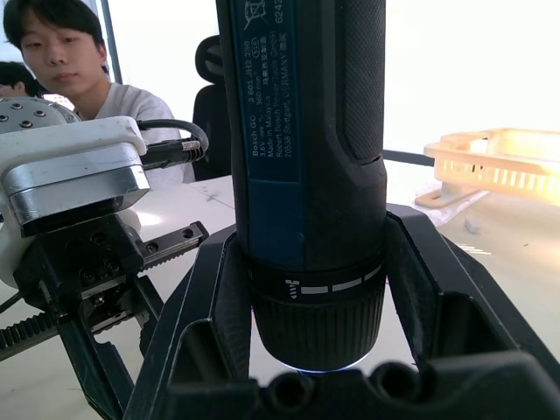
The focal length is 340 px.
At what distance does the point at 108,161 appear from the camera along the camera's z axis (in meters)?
0.11

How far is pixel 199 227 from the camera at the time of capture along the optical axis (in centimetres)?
19.2

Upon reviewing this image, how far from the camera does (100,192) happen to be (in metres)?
0.11

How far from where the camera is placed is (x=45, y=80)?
823mm

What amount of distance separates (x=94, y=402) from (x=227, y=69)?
12.1 centimetres

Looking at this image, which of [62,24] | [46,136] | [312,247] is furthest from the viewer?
[62,24]

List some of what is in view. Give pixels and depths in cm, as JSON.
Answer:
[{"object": "person", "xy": [66, 53], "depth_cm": 80.4}]

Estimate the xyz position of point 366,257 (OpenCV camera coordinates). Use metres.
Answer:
(0.020, 0.011, 0.079)

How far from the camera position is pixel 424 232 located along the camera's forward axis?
2.91 inches

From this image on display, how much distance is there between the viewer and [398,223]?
79 millimetres

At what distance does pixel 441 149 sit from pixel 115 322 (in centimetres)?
37.2

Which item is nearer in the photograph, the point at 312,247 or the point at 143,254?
the point at 312,247

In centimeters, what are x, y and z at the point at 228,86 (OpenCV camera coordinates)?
(-1.1, -2.5, 7.0)

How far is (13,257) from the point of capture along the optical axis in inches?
5.43

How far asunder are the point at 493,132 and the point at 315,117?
2.081 ft

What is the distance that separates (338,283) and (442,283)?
2.4cm

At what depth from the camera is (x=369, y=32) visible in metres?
0.06
